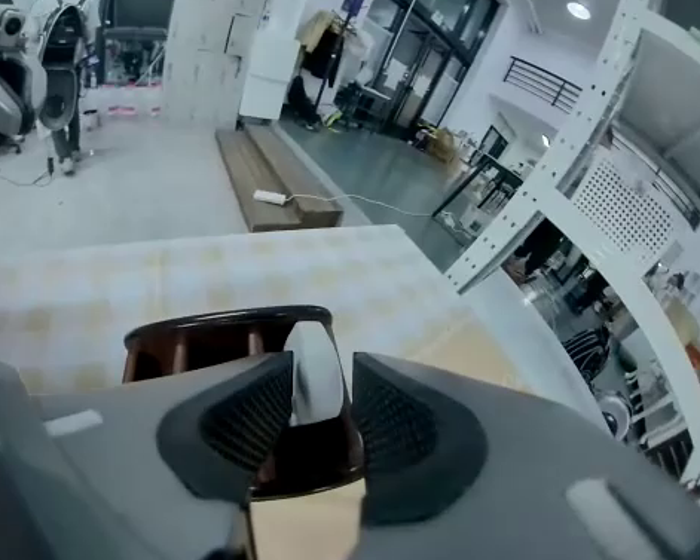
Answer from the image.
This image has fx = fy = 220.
please estimate depth for the point at [427, 192]
No need to be exact.
Around 2.4 m.
please estimate depth for the point at [216, 199]
No need to be exact.
Around 1.4 m.
please estimate depth for the point at [488, 336]
No need to be exact.
Around 0.4 m.
